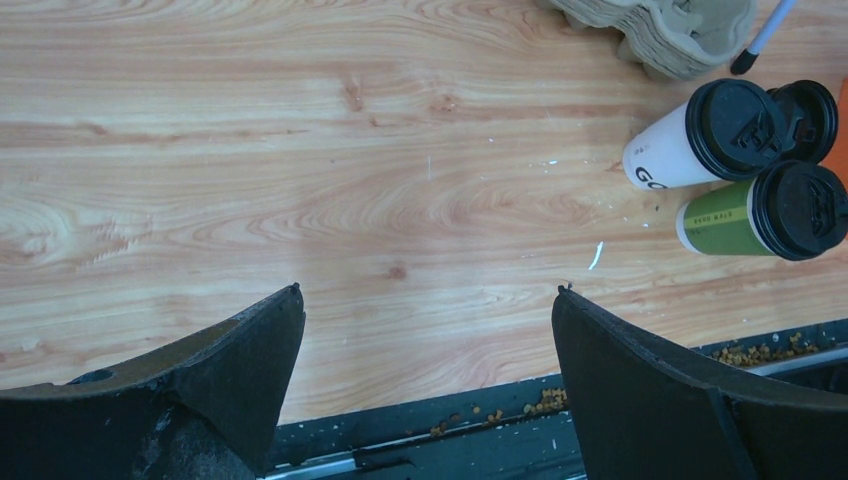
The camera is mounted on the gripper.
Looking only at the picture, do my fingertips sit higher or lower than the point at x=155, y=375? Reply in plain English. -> The fingertips are higher in the picture.
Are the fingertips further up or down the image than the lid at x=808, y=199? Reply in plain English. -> In the image, the fingertips appear further down.
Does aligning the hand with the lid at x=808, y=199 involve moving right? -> Yep
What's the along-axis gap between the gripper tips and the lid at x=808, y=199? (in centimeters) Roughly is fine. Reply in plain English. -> Along the tool axis, the lid at x=808, y=199 sits beyond the tool tip by 18 centimeters.
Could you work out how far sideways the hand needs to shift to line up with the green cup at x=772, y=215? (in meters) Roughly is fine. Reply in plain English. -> Measured left/right from the fingertips, the green cup at x=772, y=215 sits 0.29 meters to the right.
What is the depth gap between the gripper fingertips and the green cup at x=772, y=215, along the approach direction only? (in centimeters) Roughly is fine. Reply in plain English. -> The along-axis distance from the fingertips to the green cup at x=772, y=215 works out to 17 centimeters.
